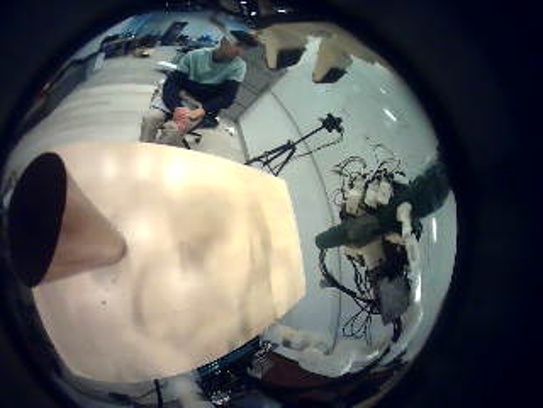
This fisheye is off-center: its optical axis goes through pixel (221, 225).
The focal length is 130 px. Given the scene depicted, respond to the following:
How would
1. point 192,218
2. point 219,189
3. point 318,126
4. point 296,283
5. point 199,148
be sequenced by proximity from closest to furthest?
point 192,218
point 219,189
point 296,283
point 318,126
point 199,148

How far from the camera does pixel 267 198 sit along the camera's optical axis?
63.3cm

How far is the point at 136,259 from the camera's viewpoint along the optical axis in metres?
0.28

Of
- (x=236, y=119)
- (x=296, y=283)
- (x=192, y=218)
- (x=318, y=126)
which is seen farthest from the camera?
(x=236, y=119)

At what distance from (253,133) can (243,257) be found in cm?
185.5

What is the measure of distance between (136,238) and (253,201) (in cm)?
47.7

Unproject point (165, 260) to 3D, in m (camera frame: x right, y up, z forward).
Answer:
(-0.156, -0.092, 0.315)

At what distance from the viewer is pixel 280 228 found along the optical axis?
645mm

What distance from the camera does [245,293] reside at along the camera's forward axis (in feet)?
1.41

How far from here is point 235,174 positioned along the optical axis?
21.12 inches

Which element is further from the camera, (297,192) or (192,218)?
(297,192)

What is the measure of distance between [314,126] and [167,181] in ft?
4.88

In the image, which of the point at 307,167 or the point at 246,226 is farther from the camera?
the point at 307,167

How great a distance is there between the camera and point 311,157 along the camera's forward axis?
100.1 cm

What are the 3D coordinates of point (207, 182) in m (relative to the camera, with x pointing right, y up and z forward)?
(-0.059, 0.159, 0.446)

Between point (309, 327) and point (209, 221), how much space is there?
1558 millimetres

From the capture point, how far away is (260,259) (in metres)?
0.51

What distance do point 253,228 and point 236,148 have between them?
1.65m

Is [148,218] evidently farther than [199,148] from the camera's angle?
No

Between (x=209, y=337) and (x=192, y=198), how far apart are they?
0.46m

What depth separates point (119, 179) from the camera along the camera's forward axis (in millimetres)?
280

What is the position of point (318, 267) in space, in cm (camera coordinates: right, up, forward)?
(88.9, -39.1, 99.6)

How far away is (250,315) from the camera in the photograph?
0.42 m
